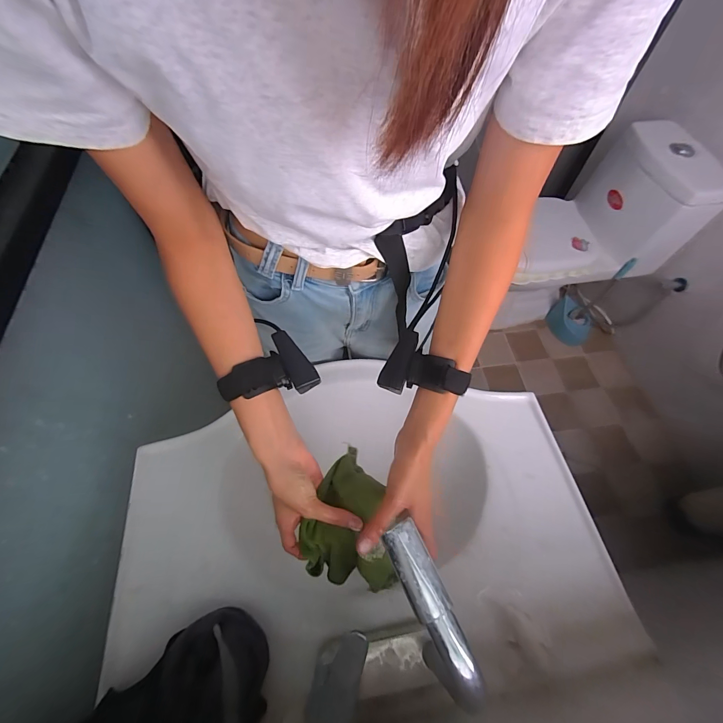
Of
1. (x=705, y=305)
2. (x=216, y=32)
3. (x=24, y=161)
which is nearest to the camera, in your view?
(x=216, y=32)

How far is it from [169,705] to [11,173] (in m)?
0.570

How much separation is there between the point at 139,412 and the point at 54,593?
24.2 centimetres

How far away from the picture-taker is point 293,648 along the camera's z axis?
39.2cm

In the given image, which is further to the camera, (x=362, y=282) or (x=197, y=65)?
(x=362, y=282)

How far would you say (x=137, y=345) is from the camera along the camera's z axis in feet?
1.875

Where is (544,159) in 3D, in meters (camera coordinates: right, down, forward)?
(0.145, -0.161, 0.279)

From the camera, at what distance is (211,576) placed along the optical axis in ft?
1.426

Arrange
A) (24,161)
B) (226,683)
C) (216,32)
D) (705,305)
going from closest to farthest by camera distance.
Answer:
(216,32), (226,683), (24,161), (705,305)

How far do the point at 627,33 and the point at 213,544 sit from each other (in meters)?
0.592

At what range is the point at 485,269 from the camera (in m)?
0.334

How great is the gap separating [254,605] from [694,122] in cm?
170.7

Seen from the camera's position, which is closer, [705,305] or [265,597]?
[265,597]

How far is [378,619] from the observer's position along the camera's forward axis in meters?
0.382

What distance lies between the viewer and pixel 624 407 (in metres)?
1.383

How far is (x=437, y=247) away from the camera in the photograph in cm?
40.5

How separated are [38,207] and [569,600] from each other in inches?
29.70

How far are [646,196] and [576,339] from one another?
559 millimetres

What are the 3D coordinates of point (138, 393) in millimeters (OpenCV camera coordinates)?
(-353, 51, 556)

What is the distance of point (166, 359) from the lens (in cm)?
63.7

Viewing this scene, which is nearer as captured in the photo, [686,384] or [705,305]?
[705,305]

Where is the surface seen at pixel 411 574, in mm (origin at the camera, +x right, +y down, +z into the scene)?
(38, 162, 268)

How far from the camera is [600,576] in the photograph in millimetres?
436
